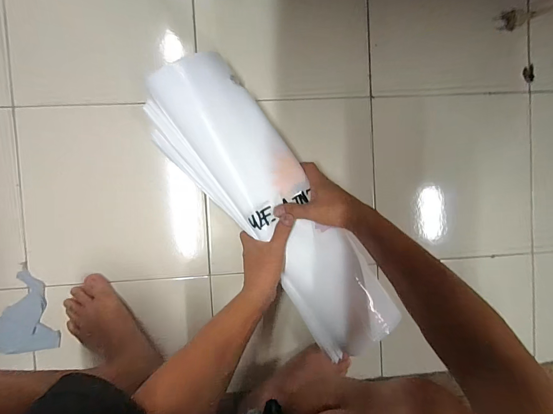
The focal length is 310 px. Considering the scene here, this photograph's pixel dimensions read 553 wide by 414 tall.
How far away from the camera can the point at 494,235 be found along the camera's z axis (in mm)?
586

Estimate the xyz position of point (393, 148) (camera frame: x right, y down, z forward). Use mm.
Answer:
(212, -107, 558)

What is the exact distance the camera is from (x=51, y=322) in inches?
20.44

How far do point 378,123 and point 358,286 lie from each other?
287mm

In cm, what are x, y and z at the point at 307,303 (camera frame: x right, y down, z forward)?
(4.8, 14.9, 47.7)

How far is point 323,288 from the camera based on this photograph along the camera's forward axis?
47.1 cm

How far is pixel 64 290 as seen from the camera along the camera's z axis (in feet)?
1.741

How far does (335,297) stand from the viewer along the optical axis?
18.49 inches

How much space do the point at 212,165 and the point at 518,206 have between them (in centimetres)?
56.3

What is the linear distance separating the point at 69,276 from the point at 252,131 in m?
0.404

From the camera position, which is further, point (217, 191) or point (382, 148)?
point (382, 148)

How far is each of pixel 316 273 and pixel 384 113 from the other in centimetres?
30.7

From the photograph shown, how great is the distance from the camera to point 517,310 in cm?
57.0

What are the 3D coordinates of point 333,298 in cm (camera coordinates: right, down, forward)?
(8.7, 14.0, 47.0)

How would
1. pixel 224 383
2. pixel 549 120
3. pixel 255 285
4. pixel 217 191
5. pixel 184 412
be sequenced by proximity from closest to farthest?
pixel 184 412 < pixel 224 383 < pixel 255 285 < pixel 217 191 < pixel 549 120

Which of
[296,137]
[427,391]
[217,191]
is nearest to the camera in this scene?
[427,391]

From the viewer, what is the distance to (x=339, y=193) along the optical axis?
43.3 centimetres

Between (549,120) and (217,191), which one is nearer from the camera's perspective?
(217,191)

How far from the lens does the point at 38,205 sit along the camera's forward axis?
52.1 centimetres

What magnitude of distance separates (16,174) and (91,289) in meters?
0.227

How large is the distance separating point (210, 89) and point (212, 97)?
12 millimetres

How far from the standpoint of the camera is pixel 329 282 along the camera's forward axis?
47.0cm
